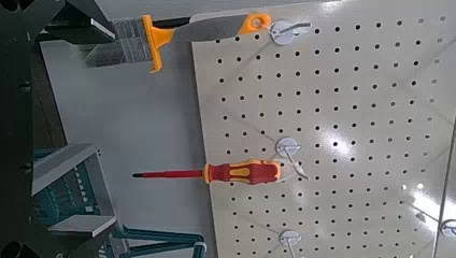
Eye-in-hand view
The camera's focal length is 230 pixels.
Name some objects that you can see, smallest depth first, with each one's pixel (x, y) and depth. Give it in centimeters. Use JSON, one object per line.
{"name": "red yellow screwdriver", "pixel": [250, 171], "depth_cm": 29.5}
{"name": "white pegboard hook", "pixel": [282, 32], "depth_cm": 33.4}
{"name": "white pegboard", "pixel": [367, 95], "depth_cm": 35.6}
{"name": "white pegboard hook", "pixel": [288, 147], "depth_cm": 37.7}
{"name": "white pegboard hook", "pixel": [289, 239], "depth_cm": 42.2}

